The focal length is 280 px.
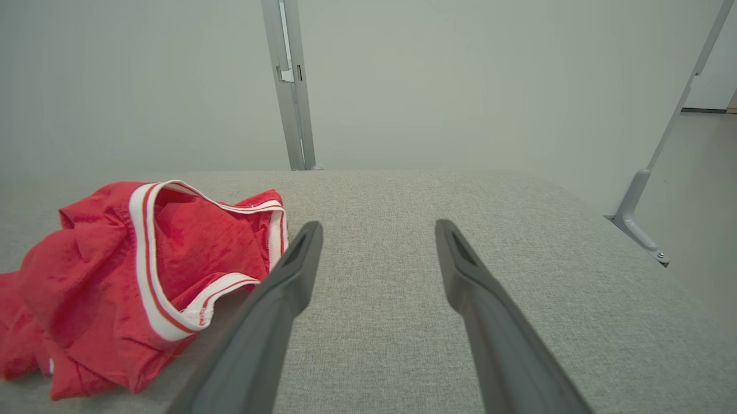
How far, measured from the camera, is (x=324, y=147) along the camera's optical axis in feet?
2.600

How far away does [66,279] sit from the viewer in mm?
159

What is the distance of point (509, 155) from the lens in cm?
79.0

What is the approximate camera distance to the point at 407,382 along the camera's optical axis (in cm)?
18.6

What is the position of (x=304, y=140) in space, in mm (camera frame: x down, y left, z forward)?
(-181, 171, 781)

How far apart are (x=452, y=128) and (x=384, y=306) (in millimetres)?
634

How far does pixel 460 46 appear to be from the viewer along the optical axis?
2.150 ft

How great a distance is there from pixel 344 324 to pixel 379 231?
12.1cm

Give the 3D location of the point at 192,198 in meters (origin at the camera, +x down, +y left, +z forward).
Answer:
(-0.007, 0.145, 0.233)

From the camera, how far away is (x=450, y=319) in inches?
8.79

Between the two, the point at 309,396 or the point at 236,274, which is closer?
the point at 309,396

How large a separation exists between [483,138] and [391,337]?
691 mm

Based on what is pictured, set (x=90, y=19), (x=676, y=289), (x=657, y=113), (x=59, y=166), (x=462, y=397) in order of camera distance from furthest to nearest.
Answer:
(x=59, y=166) → (x=657, y=113) → (x=90, y=19) → (x=676, y=289) → (x=462, y=397)

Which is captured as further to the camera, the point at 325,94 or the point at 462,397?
the point at 325,94

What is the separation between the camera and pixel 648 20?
0.613 m

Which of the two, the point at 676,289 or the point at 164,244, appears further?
the point at 676,289

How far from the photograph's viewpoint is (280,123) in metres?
0.744

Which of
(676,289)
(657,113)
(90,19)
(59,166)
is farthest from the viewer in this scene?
(59,166)

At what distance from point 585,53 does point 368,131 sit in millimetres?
558

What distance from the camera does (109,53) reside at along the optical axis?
65.2 centimetres

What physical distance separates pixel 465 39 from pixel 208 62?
610 millimetres

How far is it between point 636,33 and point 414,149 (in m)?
0.586

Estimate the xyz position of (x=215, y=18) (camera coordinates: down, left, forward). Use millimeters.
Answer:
(-424, 341, 620)
